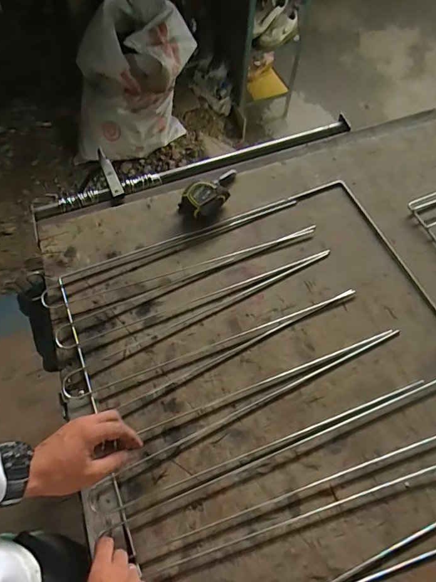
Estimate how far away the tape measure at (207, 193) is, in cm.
77.8
